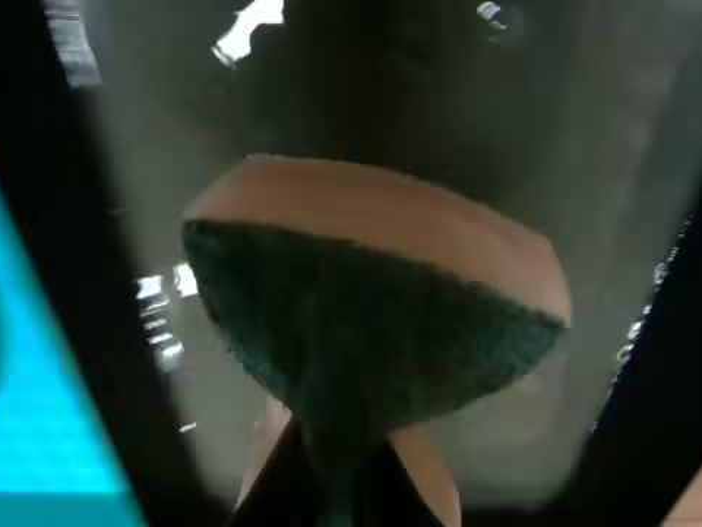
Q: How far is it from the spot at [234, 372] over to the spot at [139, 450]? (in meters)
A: 0.044
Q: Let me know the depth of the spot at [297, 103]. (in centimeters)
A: 12.5
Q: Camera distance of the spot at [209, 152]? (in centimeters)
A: 13.2
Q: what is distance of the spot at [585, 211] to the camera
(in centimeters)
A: 14.4
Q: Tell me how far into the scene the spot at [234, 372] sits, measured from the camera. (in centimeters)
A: 18.2
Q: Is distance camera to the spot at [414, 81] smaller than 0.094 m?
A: No.
